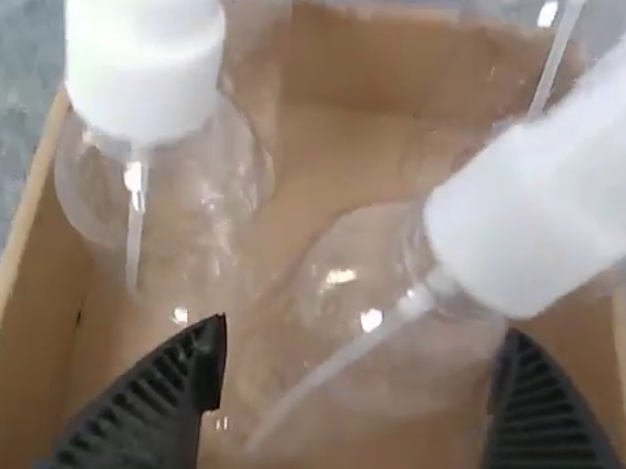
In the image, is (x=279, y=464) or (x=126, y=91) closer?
(x=126, y=91)

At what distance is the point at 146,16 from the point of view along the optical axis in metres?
0.082

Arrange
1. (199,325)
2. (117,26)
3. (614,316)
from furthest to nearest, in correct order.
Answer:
1. (614,316)
2. (199,325)
3. (117,26)

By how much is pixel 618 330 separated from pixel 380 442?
0.078 m

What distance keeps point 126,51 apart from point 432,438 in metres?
0.153

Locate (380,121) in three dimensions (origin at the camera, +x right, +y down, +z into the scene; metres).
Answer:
(0.028, -0.047, 0.244)

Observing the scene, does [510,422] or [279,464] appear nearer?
[510,422]

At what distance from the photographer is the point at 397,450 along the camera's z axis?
0.615 ft

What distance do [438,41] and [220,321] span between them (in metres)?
0.136

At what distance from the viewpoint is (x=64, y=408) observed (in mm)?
192

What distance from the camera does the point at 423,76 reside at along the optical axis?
22.6 centimetres

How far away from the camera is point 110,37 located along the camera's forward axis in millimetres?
84

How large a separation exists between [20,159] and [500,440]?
0.225 m

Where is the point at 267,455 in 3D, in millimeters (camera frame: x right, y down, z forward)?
(-14, 68, 183)

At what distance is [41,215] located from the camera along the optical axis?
158mm

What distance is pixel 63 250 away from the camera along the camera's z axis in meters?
0.178

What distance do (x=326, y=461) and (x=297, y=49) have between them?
0.473ft

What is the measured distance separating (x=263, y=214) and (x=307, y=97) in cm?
5.4

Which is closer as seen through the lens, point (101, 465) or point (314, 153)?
point (101, 465)

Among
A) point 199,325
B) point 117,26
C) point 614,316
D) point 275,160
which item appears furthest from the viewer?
point 275,160

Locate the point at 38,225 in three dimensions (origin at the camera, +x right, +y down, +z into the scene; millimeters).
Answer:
(-74, -2, 158)

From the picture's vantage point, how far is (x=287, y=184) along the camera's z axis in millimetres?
231

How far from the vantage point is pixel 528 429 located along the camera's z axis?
3.58 inches
